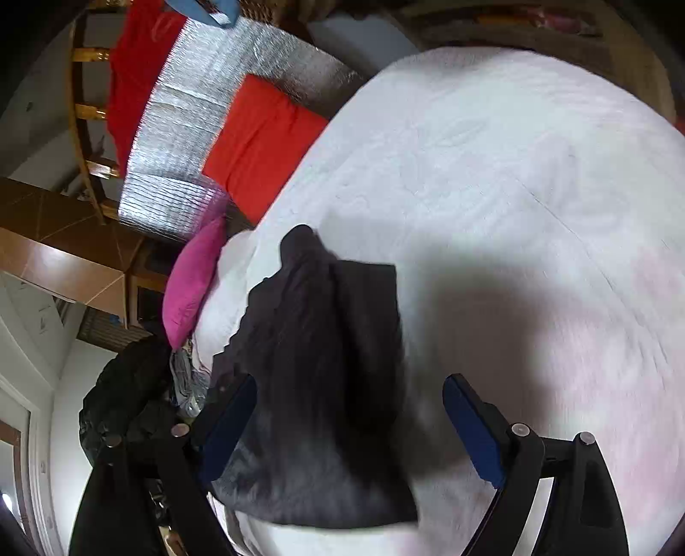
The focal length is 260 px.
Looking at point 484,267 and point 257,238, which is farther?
point 257,238

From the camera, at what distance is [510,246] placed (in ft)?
0.461

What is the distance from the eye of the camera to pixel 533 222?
0.425 feet

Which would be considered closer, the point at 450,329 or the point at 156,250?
the point at 450,329

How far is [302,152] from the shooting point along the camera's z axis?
2.002 feet

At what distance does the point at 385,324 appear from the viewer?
19.4cm

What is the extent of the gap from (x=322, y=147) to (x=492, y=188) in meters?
0.433

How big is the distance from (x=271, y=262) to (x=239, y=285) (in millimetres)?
222

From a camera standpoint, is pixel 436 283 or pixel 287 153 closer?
pixel 436 283

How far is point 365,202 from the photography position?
284 millimetres

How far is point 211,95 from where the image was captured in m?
0.587

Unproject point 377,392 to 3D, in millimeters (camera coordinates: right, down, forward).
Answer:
(21, 64, 173)

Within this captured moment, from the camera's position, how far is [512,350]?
0.125 m

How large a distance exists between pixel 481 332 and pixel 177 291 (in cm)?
81.0

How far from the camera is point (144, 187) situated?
75.4 centimetres

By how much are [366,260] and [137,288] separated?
3.774 feet

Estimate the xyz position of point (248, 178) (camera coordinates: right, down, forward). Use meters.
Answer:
(-0.300, -0.370, 0.704)

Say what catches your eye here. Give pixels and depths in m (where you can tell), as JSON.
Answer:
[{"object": "jacket", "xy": [321, 385]}, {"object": "crumpled dark garment", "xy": [124, 397]}, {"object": "magenta pillow", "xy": [192, 282], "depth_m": 0.650}, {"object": "foil sheet", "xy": [192, 128], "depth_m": 0.661}, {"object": "red cushion", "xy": [261, 149], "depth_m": 0.643}]
